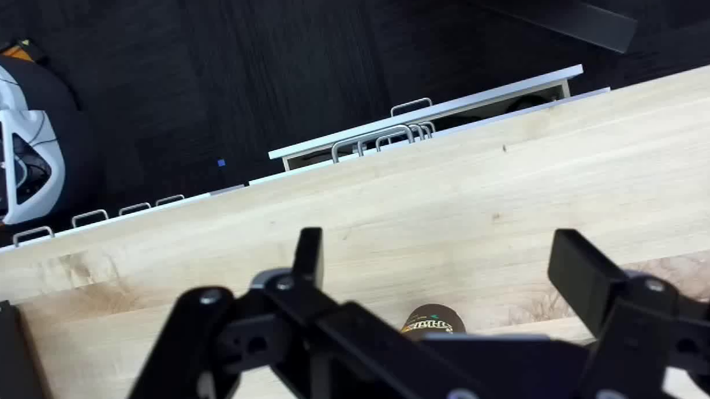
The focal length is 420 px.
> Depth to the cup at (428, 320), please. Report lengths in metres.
0.377 metres
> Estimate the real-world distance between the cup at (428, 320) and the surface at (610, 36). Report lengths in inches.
44.7 inches
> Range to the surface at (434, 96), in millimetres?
1279 millimetres
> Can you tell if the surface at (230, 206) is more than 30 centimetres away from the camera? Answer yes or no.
yes
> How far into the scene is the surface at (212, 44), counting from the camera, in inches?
56.6 inches
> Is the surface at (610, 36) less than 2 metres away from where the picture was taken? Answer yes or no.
yes
